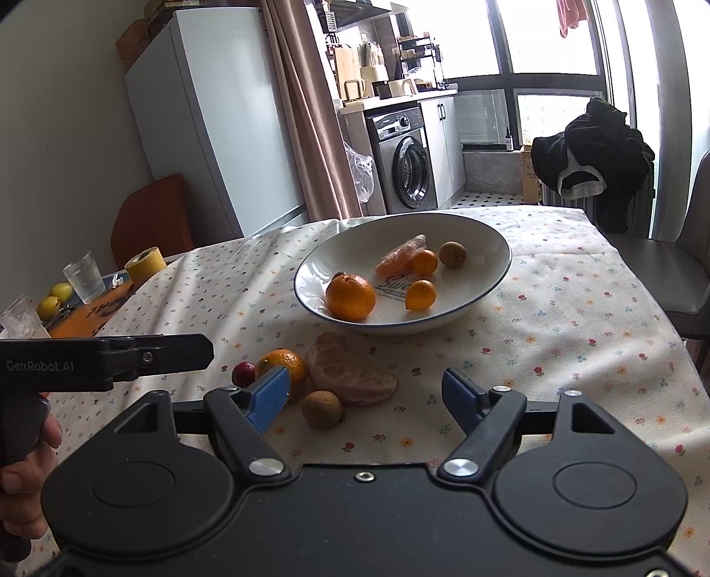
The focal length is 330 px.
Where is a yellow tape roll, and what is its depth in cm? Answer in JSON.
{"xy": [145, 266], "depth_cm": 51.0}
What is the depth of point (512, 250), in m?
0.34
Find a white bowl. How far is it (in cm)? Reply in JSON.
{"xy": [483, 226], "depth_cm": 32.4}
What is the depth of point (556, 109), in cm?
198.1
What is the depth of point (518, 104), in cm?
212.8
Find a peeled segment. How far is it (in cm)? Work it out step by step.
Location: (400, 262)
Edge pixels: (396, 248), (411, 272)
Size in the image = √((411 − 396)² + (272 − 248)²) = 28 px
Actual size ≈ 2.9 cm
Distance = focal length × actual size ÷ size in the image = 330 × 2.9 ÷ 28 = 34.2 cm
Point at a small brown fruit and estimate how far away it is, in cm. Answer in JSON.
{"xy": [322, 408], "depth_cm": 20.2}
